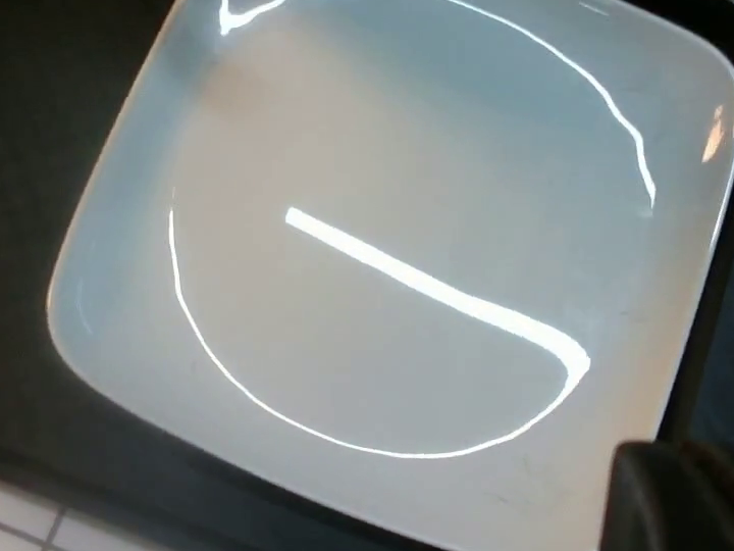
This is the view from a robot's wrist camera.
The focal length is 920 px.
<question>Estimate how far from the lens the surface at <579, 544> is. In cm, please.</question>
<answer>35.6 centimeters or so.</answer>
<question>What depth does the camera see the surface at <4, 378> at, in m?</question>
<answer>The surface at <4, 378> sits about 0.350 meters away.</answer>
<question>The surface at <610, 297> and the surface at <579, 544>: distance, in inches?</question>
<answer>roughly 3.9 inches</answer>
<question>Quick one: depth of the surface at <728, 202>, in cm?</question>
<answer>That's 39.3 centimeters.</answer>
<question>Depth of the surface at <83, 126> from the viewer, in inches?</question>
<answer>The depth is 14.8 inches.</answer>
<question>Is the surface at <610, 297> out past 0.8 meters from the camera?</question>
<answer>No.</answer>
